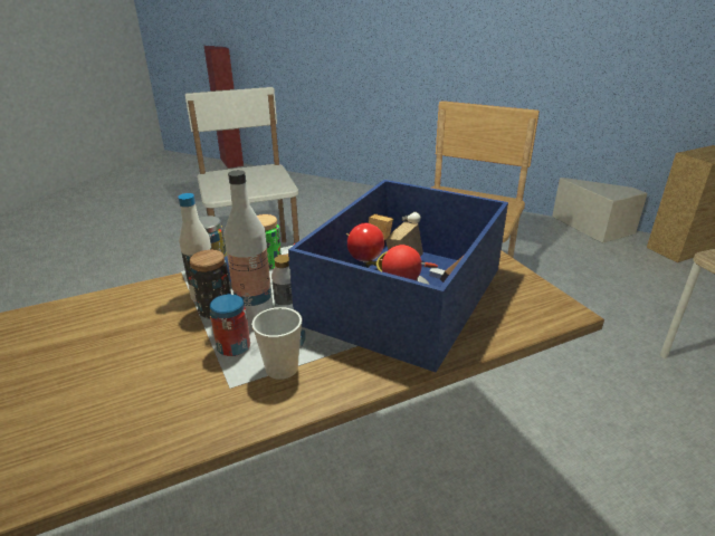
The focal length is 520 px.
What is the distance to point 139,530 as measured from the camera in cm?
145.2

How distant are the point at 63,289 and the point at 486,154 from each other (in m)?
2.120

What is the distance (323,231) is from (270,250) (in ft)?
0.689

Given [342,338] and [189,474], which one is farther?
[342,338]

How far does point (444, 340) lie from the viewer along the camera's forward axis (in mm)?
900

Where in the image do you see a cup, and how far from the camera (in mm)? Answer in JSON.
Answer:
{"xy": [278, 346], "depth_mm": 846}

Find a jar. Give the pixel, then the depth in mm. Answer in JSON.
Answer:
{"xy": [229, 325], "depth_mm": 906}

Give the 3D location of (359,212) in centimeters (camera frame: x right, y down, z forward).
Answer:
(0.4, -12.3, 114.8)

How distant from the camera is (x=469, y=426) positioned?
1769 millimetres

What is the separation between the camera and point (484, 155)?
226.3 centimetres

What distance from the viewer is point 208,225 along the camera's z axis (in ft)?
3.707

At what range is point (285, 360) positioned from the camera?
0.869 m

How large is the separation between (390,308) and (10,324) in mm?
773

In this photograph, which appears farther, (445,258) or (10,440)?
(445,258)

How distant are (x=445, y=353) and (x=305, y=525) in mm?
839

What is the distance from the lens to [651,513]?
148.4 cm

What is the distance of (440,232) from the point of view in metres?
1.227

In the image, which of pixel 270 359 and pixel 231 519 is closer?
pixel 270 359

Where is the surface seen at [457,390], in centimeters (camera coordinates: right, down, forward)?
(37.1, 45.4, 191.8)

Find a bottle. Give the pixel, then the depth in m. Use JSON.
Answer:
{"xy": [282, 283], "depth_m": 1.034}
